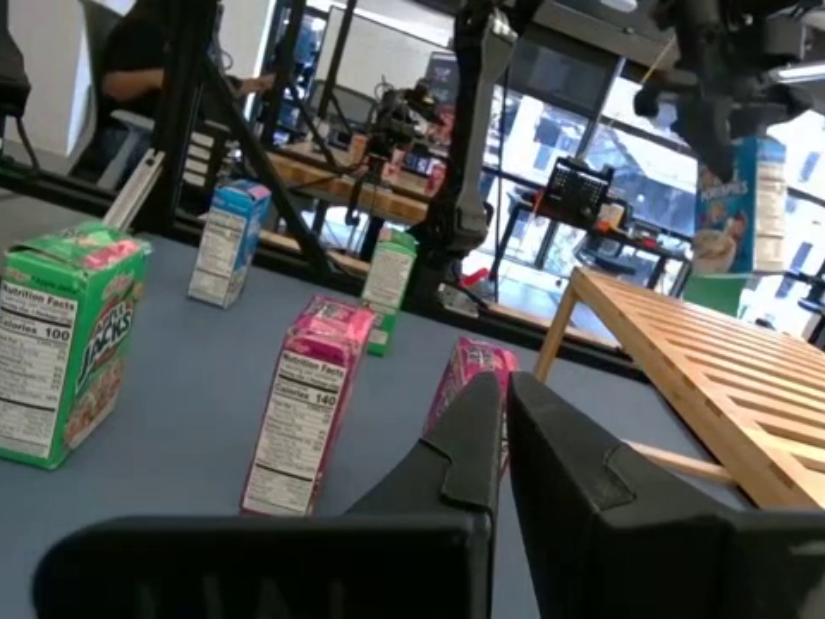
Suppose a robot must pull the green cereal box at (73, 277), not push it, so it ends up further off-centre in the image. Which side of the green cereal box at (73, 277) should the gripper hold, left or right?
left

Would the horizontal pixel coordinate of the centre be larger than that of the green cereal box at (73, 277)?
yes

